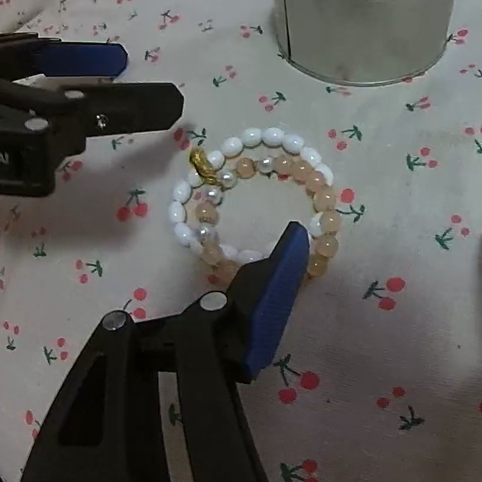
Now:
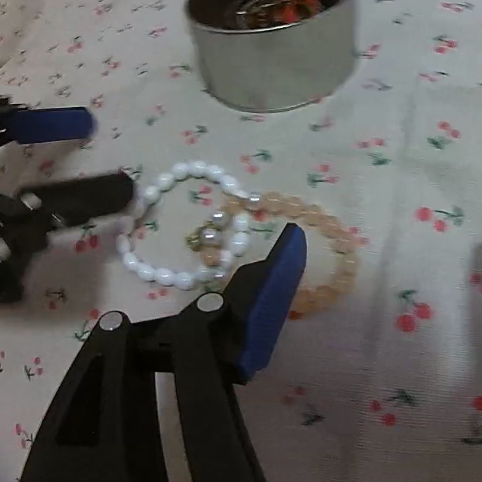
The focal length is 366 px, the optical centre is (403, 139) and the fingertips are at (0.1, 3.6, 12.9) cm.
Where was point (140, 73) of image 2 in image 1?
[203, 30]
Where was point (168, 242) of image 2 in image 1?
[233, 214]
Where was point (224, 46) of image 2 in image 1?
[315, 7]
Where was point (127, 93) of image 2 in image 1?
[188, 49]
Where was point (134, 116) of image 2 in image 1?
[197, 74]
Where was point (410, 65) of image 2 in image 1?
out of view
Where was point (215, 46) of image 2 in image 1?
[303, 6]
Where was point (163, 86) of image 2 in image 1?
[232, 45]
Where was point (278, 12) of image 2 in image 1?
out of view
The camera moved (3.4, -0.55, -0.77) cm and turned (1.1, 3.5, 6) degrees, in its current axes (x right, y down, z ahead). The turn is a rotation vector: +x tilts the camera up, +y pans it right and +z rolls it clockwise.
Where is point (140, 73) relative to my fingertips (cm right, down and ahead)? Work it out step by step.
Same point in image 1: (203, 30)
Lens distortion: too large to triangulate
Depth: about 18.8 cm
Right of the camera: about -17.0 cm
Down from the camera: about -4.3 cm
Offset = (right, down, depth) - fingertips = (-17.0, -4.3, 18.8) - (0.1, 3.6, 12.9) = (-17.1, -7.9, 5.9) cm
Would closing now pinch that exact spot? no
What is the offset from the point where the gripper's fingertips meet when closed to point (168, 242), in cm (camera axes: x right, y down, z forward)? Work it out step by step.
Same point in image 1: (233, 214)
Lens distortion: too large to triangulate
Depth: about 13.2 cm
Right of the camera: about -10.3 cm
Down from the camera: about 4.5 cm
Offset = (right, down, depth) - fingertips = (-10.3, 4.5, 13.2) - (0.1, 3.6, 12.9) = (-10.4, 0.9, 0.3) cm
Would closing now pinch that exact spot? no
